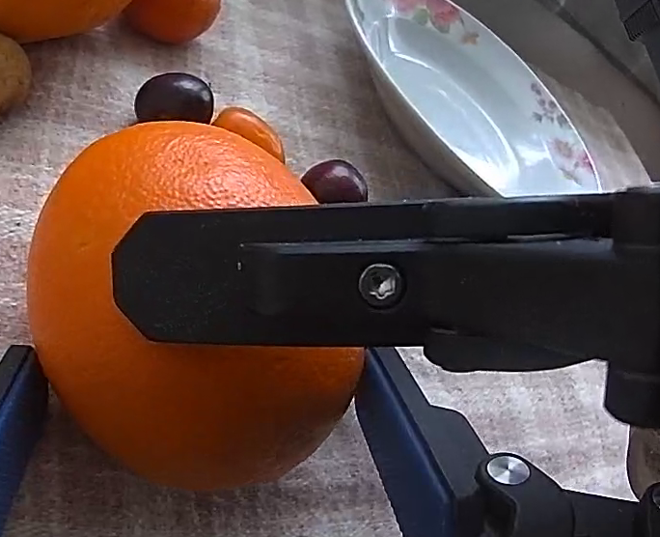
**how far away is the spot at pixel (494,61) from the spot at pixel (40,268)
Use cm. Digits only.**
32.6

**Guess how far the spot at pixel (40,268) is from the lens. Use cm. Digits only.**
9.8

**Next, the distance between the spot at pixel (90,57) and the spot at pixel (148,118). Use cm. Digits only.**
3.8

**which is nearer, the spot at pixel (262,178) or the spot at pixel (90,57)**
spot at pixel (262,178)

**Report the depth value at the spot at pixel (17,238). Use cm. Digits only.**
13.3

**How far does the camera sit from the spot at pixel (148,118) (cm)? Digits only.**
17.6

